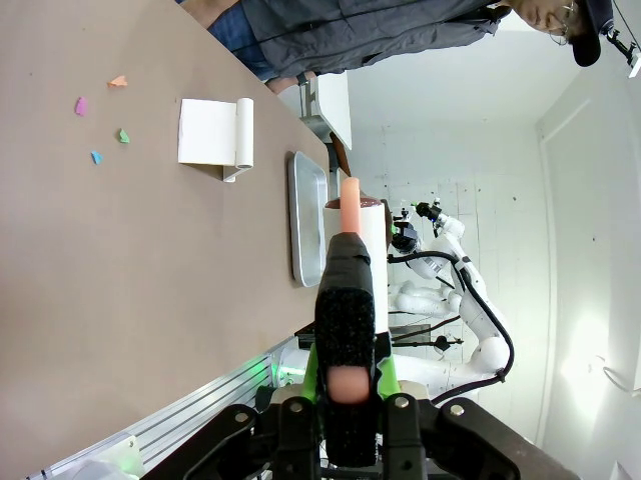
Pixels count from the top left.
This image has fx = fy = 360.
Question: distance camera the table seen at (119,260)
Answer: 37.5 cm

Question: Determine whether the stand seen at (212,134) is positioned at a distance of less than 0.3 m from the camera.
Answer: No

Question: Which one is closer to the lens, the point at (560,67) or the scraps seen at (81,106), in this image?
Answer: The scraps seen at (81,106)

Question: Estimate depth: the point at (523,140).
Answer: 326.7 cm

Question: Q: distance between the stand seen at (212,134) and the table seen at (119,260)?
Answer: 23.7 cm

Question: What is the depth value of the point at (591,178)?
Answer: 226.6 cm

